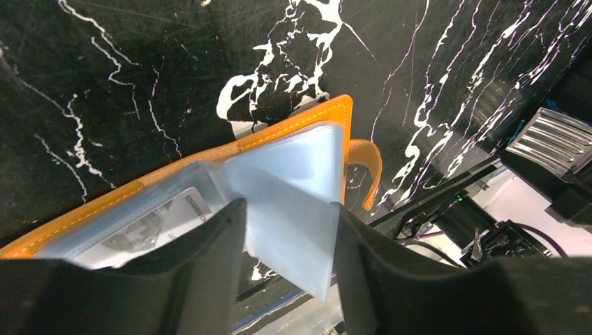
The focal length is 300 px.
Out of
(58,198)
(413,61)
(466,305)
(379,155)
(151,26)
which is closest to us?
(466,305)

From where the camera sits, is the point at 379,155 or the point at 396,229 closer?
the point at 379,155

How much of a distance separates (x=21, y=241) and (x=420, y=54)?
20.2 cm

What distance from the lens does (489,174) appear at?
442 mm

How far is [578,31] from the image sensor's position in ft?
0.875

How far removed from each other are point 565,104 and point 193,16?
1.399 feet

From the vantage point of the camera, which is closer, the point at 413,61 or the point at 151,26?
the point at 151,26

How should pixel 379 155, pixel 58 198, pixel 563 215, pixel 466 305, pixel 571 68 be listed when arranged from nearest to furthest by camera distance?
pixel 466 305 → pixel 58 198 → pixel 379 155 → pixel 571 68 → pixel 563 215

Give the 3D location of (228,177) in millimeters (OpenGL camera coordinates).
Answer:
(-28, -3, -136)

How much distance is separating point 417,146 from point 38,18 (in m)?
0.245

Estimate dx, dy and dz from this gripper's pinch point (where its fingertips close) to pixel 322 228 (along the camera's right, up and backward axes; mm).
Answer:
(17, -8, 13)

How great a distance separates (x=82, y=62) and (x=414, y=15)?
138 millimetres

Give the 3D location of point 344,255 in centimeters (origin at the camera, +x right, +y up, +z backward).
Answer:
(2.0, -3.2, -11.4)

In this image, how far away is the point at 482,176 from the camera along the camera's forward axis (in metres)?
0.436

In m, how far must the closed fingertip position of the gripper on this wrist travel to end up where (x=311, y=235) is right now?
0.020

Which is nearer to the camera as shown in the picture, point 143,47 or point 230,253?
point 143,47

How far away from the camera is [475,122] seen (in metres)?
0.285

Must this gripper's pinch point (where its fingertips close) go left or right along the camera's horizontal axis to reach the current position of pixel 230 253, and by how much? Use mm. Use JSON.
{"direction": "left", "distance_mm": 22}

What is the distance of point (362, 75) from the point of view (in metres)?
0.153

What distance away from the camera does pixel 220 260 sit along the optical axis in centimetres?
10.2

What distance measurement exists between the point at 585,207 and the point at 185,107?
445mm

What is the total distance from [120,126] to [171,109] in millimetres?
18

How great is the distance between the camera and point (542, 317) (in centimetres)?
3.0

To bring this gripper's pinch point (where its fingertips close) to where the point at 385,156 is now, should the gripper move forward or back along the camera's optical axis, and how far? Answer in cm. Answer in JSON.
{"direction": "forward", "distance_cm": 8.4}

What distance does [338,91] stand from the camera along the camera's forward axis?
15.1 centimetres

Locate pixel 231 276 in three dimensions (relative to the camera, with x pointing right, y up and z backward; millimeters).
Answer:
(-24, -43, -121)

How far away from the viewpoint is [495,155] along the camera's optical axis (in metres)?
0.416
